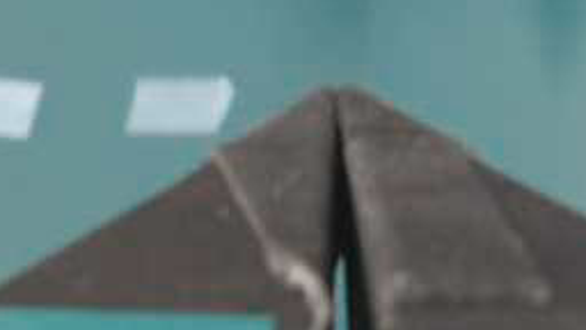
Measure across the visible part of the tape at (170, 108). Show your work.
Physical size ≈ 2.7 cm
Opposite edges: (131, 105), (230, 105)
Size in the image = 230 − 131 = 99 px
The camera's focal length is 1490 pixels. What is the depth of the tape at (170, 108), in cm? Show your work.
Distance from the camera = focal length × physical size ÷ size in the image = 1490 × 2.7 ÷ 99 = 40.6 cm
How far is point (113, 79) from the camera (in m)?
0.41
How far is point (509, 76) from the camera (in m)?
0.42
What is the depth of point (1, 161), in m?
0.39
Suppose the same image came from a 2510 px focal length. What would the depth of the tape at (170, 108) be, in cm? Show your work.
Distance from the camera = focal length × physical size ÷ size in the image = 2510 × 2.7 ÷ 99 = 68.5 cm
